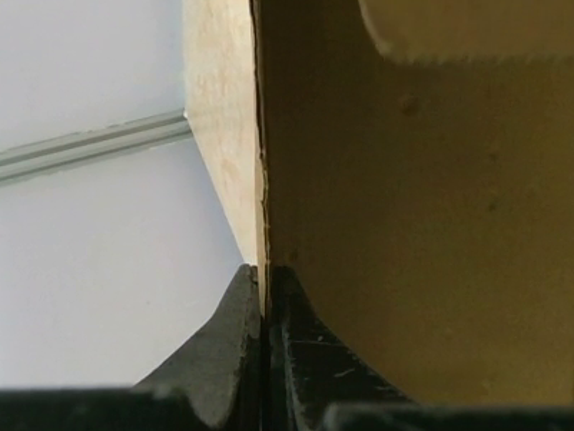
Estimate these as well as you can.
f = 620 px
I need to know if the surface at (497, 52) is closer than 200 millimetres to the camera. Write 1 for yes and 0 for no.
1
Which one's nearer, the surface at (345, 56) or the surface at (33, 82)?
surface at (345, 56)
Estimate the camera's range to the surface at (36, 47). Use mm. Leave out the unit.
662
How far away does the surface at (179, 362) sit from the point where this was shot (mm)? Leave out the unit.
90
distance from the surface at (179, 362) to the surface at (36, 47) (mm)? Leave out the unit.
660
How distant is the surface at (33, 82) from the surface at (573, 347) (mm)? Leave out the unit.
671
Compute the depth of the surface at (494, 285) in camera coordinates. Use mm. Leave out the unit.
179
